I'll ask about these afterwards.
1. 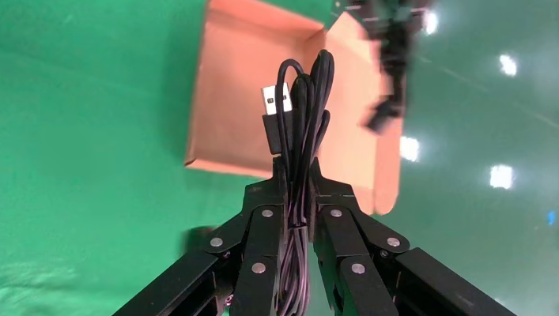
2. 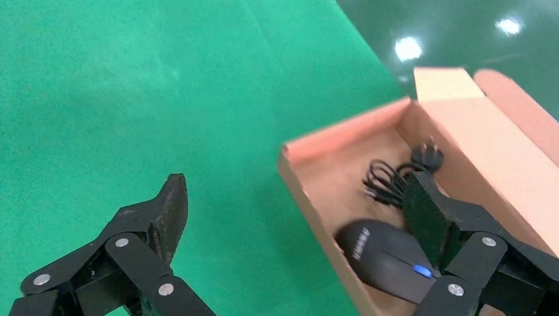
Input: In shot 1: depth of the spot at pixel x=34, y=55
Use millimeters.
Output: about 379 millimetres
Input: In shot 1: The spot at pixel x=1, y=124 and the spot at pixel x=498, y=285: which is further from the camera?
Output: the spot at pixel x=498, y=285
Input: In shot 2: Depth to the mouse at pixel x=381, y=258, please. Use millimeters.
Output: about 313 millimetres
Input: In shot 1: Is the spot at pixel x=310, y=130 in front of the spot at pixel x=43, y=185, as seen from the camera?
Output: yes
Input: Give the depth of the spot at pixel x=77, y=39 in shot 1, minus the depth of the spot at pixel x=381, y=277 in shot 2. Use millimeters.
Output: 93 millimetres
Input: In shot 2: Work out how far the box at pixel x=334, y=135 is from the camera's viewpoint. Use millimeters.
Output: about 362 millimetres
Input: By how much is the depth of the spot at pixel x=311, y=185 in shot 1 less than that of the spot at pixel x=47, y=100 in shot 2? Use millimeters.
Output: 258 millimetres
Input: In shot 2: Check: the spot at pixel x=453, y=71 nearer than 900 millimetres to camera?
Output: yes
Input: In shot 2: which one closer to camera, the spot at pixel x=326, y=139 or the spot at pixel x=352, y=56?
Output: the spot at pixel x=326, y=139
